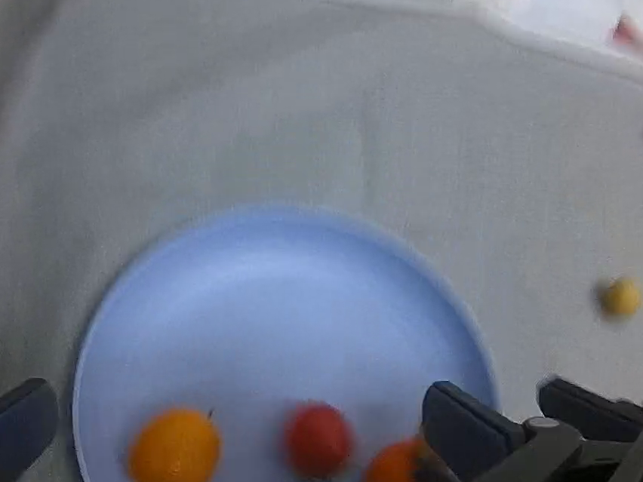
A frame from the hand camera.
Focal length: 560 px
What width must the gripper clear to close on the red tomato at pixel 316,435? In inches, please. 1.1 inches.
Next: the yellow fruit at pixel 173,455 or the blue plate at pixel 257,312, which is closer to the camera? The yellow fruit.
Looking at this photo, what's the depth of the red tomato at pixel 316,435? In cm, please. 22.7 centimetres.
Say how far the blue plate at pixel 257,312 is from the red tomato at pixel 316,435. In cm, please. 6.5 centimetres.
